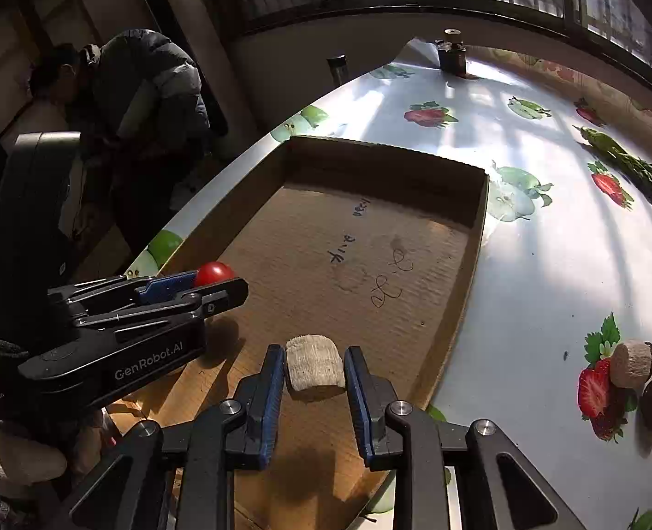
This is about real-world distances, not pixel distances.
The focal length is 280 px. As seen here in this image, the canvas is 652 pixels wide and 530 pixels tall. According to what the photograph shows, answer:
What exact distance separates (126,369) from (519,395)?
0.658 feet

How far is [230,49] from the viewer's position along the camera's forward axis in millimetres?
1419

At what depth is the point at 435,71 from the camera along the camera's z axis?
0.44m

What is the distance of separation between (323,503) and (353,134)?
364 mm

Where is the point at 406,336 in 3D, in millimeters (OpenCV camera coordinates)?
(51, 44, 168)

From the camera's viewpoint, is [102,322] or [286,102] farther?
[286,102]

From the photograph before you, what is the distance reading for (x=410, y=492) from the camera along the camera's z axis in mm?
44

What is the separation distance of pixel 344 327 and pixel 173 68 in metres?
0.93

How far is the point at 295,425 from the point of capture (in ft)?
0.48

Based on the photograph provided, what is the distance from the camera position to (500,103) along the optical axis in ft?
1.08

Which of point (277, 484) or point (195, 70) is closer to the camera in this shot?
point (277, 484)

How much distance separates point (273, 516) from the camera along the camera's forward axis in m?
0.11

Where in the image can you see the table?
(560, 256)

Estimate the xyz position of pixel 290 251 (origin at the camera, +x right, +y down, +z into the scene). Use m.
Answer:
(-0.028, -0.011, 0.227)

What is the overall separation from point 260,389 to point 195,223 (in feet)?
0.74

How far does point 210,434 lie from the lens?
0.06 meters

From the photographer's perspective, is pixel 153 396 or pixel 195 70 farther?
pixel 195 70

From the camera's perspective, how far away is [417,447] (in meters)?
0.06
